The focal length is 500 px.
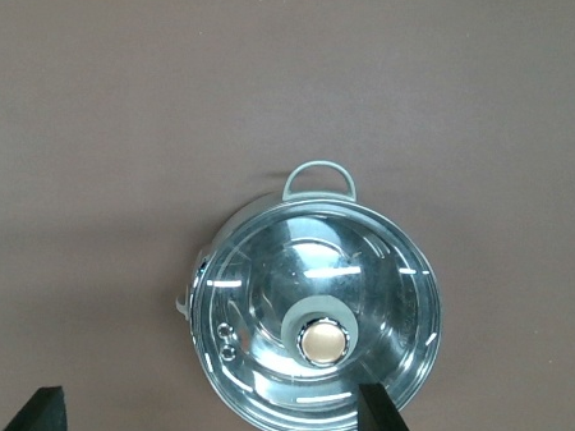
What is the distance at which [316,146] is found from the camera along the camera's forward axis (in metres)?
0.60

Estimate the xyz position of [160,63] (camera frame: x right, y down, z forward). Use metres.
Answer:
(-0.152, -0.181, 0.577)

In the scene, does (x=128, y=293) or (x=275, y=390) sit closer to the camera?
(x=275, y=390)

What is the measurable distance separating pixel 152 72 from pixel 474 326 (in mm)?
501

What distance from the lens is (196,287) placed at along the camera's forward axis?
0.49 m

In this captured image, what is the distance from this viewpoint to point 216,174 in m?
0.59

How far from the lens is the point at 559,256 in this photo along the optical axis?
63.0 centimetres

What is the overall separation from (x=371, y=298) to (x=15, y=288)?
43.2 cm

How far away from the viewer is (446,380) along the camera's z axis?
635 millimetres

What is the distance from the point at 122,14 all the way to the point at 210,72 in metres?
0.12

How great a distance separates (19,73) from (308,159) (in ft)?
1.19

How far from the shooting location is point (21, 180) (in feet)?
1.90

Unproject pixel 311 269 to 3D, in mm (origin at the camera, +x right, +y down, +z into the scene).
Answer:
(26, 62, 575)

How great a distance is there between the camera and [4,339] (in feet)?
1.95

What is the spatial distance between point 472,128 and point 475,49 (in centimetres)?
9.3

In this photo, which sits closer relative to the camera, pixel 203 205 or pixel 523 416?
pixel 203 205

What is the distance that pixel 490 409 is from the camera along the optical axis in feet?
2.11

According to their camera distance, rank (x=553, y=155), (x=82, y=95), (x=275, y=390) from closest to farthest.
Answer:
(x=275, y=390) < (x=82, y=95) < (x=553, y=155)

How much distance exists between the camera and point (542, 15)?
0.60 m

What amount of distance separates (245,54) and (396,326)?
0.35 m

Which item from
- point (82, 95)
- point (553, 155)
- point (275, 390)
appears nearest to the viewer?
point (275, 390)

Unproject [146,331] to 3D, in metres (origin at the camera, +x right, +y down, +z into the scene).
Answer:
(-0.176, 0.145, 0.605)

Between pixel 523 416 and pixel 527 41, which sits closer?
pixel 527 41
